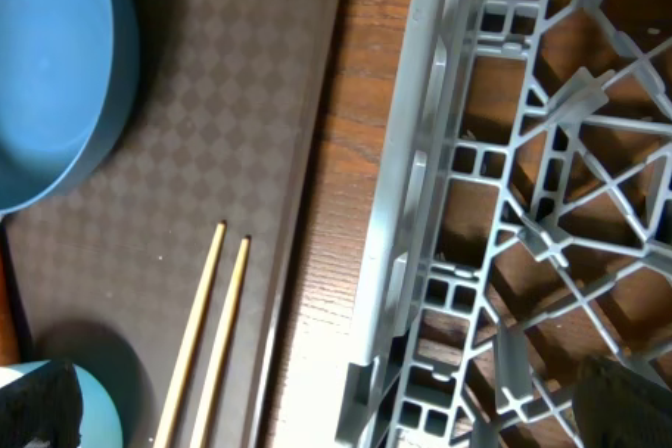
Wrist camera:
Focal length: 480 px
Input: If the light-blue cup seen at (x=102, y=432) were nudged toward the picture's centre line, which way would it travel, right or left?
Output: right
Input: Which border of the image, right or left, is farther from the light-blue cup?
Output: right
